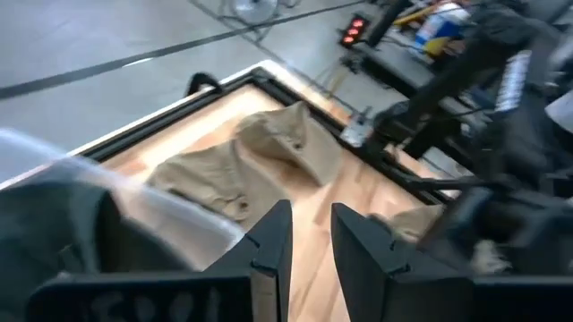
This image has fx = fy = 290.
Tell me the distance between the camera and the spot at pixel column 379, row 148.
73.3 centimeters
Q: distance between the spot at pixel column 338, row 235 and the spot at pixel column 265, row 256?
3.5 centimeters
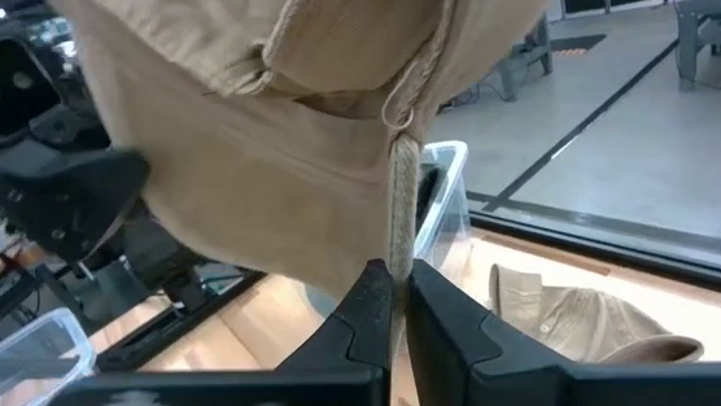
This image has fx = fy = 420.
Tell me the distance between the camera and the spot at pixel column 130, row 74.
16.1 centimeters
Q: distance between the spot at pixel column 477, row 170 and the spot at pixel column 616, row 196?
85.1 centimeters
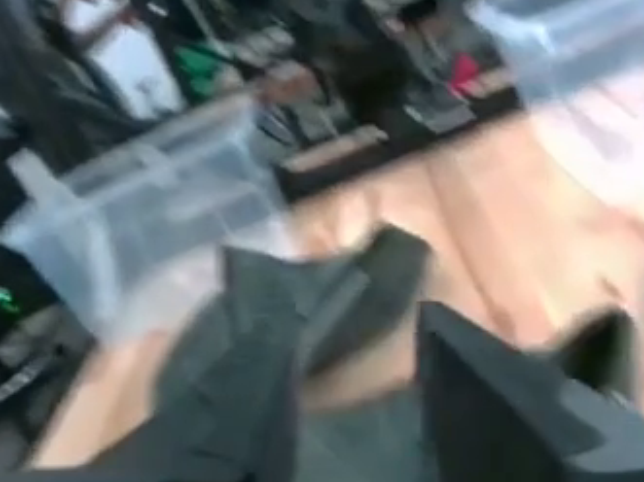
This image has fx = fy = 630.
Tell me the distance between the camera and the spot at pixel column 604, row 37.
38.3 centimeters
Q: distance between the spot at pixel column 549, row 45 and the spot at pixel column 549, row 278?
15.0 centimeters
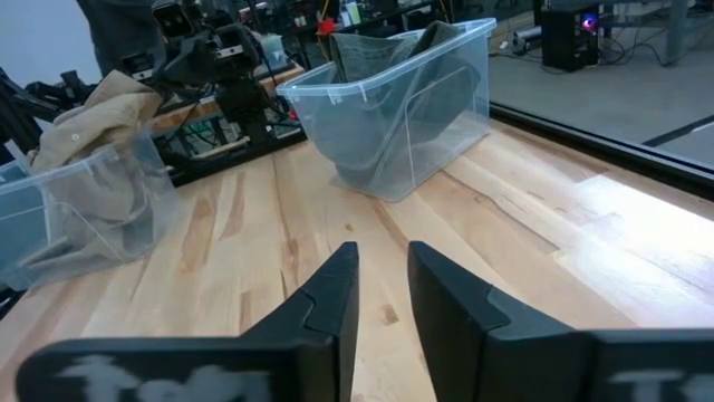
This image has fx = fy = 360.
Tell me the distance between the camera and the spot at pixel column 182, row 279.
41.8 centimeters
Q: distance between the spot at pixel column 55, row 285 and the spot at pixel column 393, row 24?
510.1 centimeters
